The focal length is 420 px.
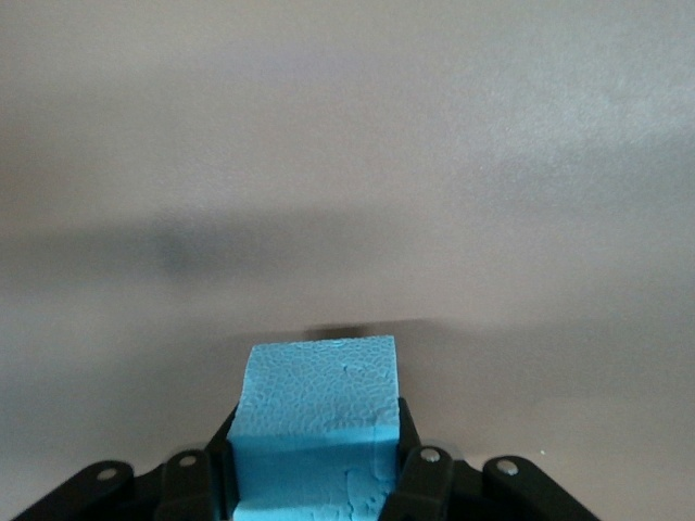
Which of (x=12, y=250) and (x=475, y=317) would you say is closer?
(x=475, y=317)

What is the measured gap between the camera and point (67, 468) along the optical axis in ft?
0.776

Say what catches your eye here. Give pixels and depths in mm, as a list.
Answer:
- blue block (317, 396): 141 mm

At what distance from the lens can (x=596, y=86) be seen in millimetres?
171

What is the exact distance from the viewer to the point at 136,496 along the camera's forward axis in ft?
0.343

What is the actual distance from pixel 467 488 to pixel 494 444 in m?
0.110

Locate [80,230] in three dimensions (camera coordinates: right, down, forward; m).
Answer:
(-0.135, -0.016, 0.209)

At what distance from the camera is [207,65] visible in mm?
187

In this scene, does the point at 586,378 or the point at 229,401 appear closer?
the point at 586,378

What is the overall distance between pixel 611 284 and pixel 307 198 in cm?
14.1

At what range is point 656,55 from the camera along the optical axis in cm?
16.7

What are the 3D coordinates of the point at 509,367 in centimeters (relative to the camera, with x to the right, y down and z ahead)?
(7.5, 4.9, 19.6)

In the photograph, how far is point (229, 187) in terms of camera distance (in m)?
0.196

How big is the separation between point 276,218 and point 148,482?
0.118 metres

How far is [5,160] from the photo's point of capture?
20.6 centimetres

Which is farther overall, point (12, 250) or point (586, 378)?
point (12, 250)

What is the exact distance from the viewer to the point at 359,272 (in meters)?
0.196

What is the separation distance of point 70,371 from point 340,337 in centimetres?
15.0
